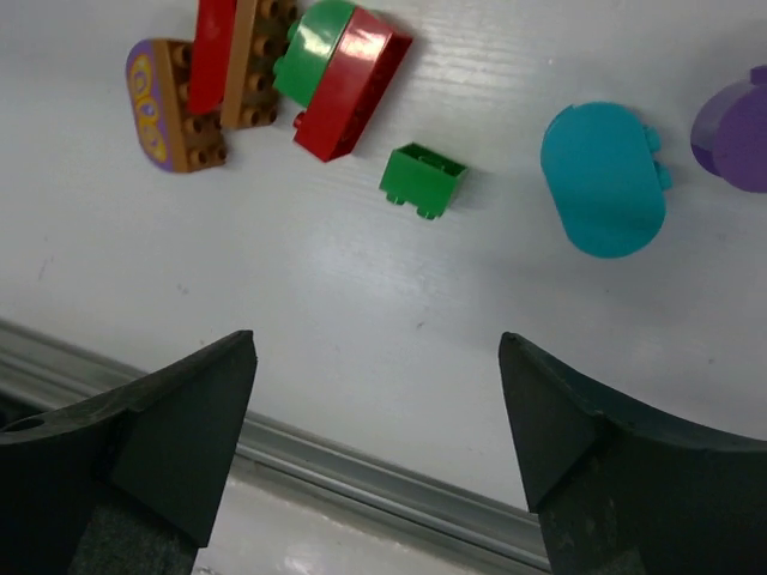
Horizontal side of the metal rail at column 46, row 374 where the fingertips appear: right
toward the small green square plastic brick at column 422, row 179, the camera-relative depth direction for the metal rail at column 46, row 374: closer
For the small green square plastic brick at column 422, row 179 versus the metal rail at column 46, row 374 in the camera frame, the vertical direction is up.
